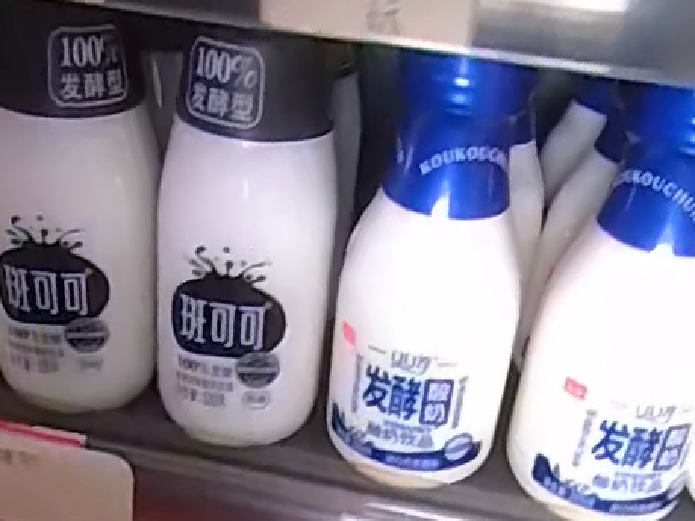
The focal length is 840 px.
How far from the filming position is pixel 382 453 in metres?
0.287

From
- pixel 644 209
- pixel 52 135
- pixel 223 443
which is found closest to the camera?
pixel 644 209

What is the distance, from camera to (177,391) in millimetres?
292

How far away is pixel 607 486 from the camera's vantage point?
10.81 inches

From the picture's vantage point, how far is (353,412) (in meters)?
0.288

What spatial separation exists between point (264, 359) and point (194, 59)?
0.330 ft

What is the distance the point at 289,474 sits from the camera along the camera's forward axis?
0.974 ft

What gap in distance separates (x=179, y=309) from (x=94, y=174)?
68 mm

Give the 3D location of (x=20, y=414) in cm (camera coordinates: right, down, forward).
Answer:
(-12.2, 5.7, 31.2)

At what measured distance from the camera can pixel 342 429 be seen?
0.298 meters

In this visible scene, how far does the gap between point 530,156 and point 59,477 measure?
0.695 ft

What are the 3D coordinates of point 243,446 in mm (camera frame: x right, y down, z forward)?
(-38, 67, 305)

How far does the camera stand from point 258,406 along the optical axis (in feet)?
0.966

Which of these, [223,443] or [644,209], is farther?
[223,443]

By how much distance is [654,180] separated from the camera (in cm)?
24.3

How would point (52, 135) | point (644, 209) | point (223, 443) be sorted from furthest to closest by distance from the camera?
point (223, 443) > point (52, 135) > point (644, 209)

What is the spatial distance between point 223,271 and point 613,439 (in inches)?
5.28

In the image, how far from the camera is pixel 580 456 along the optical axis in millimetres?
273

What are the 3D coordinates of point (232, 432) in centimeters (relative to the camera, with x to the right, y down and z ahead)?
(-4.1, 6.1, 30.0)

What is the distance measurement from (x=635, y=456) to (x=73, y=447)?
19.4 cm

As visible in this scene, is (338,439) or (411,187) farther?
(338,439)

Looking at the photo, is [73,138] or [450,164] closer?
[450,164]

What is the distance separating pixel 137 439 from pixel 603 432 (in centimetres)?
16.2
